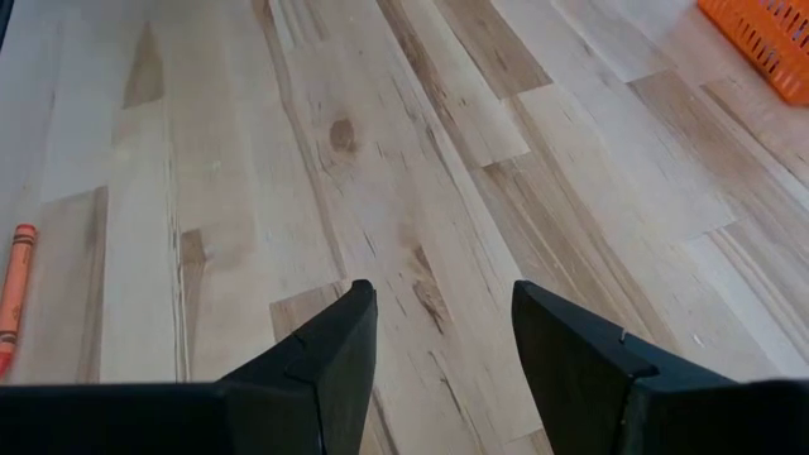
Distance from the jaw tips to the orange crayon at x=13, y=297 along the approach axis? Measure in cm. 9.8cm.
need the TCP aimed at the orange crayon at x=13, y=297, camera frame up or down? Down.
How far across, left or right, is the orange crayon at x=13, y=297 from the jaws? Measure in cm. 23.0cm left.
